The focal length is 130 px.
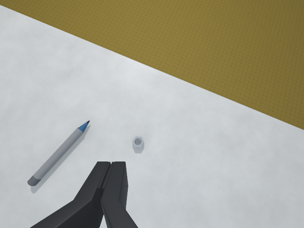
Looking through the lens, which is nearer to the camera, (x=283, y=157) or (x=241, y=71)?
(x=283, y=157)

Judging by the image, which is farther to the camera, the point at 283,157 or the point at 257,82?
the point at 257,82

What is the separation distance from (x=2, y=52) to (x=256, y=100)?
131.2cm

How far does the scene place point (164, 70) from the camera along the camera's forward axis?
1020 mm

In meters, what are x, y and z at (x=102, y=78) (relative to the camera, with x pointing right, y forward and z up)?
(-0.106, 0.286, 0.075)

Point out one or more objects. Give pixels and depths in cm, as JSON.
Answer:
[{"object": "nut", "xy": [134, 141], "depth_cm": 25.0}, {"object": "marker", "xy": [57, 155], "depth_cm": 23.5}]

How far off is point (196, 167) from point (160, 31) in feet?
3.76

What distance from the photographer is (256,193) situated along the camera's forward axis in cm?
24.9

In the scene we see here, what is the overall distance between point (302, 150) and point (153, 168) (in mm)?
302

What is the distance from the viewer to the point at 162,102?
0.920 feet

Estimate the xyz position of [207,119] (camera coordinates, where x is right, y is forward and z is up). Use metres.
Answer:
(0.115, 0.277, -0.010)

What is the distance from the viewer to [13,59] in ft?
0.94

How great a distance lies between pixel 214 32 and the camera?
1118mm

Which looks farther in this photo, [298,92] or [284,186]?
[298,92]

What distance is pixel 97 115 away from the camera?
268mm

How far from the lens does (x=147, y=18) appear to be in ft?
3.68

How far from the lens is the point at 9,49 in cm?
29.2

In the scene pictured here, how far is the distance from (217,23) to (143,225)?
4.748 feet
